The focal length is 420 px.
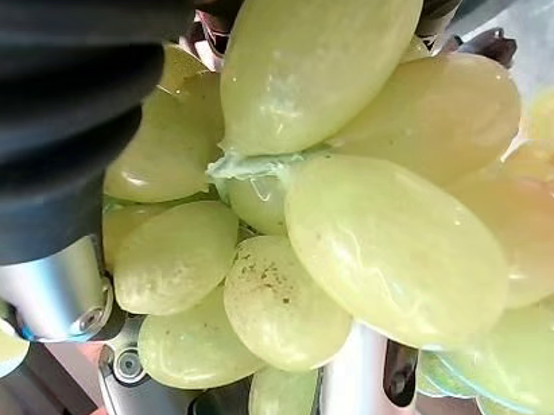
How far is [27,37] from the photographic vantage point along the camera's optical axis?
0.049 m

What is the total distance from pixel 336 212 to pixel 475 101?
35 mm

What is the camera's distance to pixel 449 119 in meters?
0.082

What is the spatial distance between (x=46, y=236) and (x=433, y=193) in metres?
0.066

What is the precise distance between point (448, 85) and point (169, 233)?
64mm

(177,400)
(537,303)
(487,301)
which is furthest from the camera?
(177,400)

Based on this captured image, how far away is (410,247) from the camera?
0.072m

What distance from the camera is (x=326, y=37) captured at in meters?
0.070

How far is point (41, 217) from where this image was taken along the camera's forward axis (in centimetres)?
6.6

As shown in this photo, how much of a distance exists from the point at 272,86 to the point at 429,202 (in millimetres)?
33

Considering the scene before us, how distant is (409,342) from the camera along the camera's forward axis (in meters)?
0.075

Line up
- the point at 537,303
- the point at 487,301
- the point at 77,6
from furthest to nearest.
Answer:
the point at 537,303 → the point at 487,301 → the point at 77,6

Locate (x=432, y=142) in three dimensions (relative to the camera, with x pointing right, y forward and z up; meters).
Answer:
(0.029, 0.082, 0.012)

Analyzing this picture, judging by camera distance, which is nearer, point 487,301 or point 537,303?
point 487,301

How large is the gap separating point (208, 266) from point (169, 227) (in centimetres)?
1.2

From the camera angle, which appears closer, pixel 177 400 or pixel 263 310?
pixel 263 310

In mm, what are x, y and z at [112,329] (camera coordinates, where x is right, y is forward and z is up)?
(-36, 92, -27)

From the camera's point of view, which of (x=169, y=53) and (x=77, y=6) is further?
(x=169, y=53)

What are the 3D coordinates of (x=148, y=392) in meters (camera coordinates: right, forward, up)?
(-0.048, 0.157, -0.070)

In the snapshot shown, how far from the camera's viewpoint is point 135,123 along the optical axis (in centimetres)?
6.9

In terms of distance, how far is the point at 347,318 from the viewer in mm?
86

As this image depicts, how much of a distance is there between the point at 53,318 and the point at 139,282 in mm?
18

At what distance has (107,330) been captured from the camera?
9.1 cm
